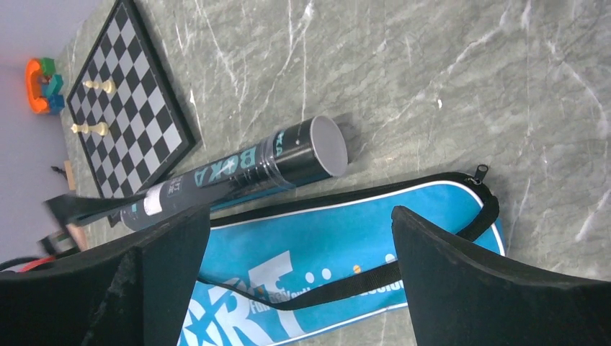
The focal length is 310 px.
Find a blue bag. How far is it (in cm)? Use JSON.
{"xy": [300, 275], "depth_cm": 36.0}
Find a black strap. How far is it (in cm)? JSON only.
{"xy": [382, 275], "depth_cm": 29.9}
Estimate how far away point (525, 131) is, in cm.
25.8
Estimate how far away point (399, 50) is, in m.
0.309
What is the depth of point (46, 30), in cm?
67.1
